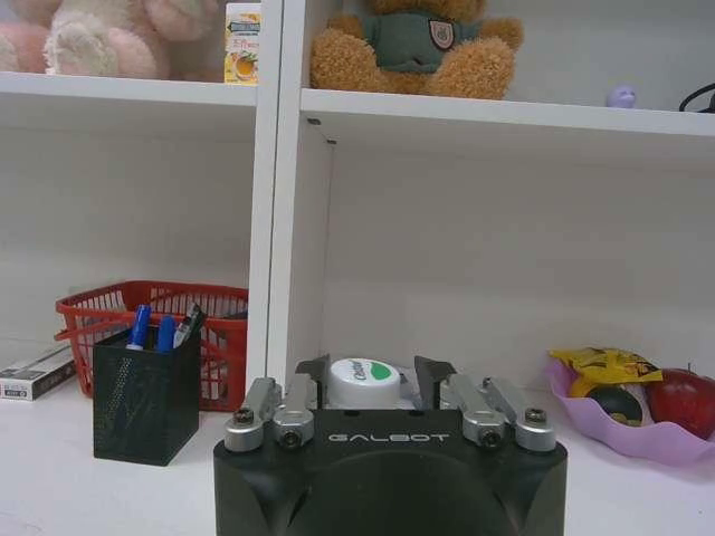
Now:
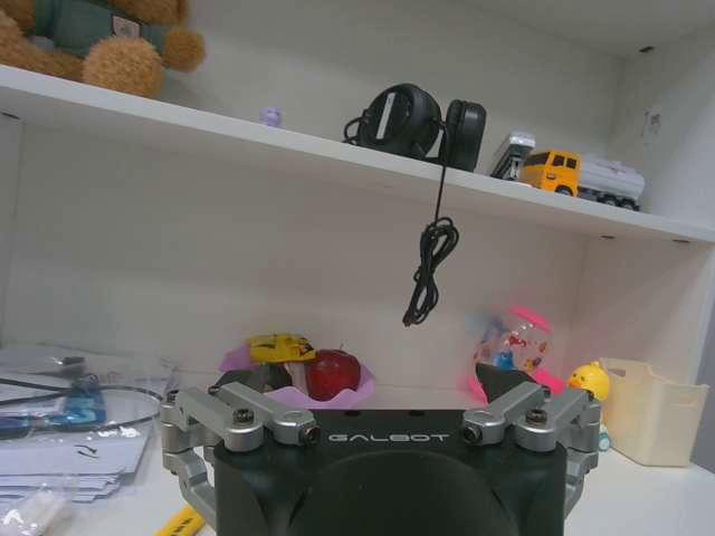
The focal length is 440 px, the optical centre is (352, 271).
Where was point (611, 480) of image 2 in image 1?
out of view
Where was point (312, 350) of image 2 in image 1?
[656, 370]
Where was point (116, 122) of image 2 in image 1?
[462, 133]
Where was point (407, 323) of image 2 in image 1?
out of view
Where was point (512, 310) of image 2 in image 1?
out of view
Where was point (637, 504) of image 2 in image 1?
out of view
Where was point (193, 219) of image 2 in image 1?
[490, 224]
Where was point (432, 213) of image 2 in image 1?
out of view
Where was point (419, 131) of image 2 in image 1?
out of view
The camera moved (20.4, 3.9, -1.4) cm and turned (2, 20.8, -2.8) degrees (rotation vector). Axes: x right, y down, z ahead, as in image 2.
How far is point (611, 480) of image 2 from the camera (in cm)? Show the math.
Match in image 1: out of view, so can't triangulate
Depth by eye ≈ 55.0 cm
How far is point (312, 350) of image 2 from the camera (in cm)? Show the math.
Match in image 1: (656, 370)
Lens distortion: small
Corrected for the turn = (656, 370) rotated by (-2, -20.8, 2.8) degrees = (457, 379)
Parallax in x = 457 − 312 = 145 px
Pixels from centre = 457 − 352 = 105 px
Depth = (focal length × move right − pixels from centre × move ahead) ÷ parallax = (440 × 20.4 − 105 × (-1.4)) ÷ 145 = (8976 − (-147)) ÷ 145 = 9123 ÷ 145 = 62.9 cm
